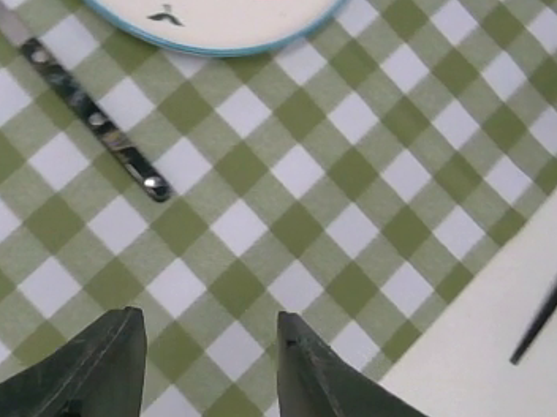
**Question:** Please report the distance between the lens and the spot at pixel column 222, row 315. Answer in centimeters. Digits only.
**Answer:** 34.3

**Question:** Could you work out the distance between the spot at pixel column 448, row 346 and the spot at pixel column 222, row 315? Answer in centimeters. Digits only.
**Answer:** 13.8

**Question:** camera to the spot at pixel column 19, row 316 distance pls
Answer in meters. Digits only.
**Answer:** 0.316

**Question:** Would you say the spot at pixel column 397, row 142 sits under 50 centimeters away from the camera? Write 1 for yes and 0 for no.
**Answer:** 1

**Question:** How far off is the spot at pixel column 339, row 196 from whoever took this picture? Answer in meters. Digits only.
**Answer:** 0.375

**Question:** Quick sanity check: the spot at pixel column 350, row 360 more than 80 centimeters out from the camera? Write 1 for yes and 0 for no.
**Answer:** 0

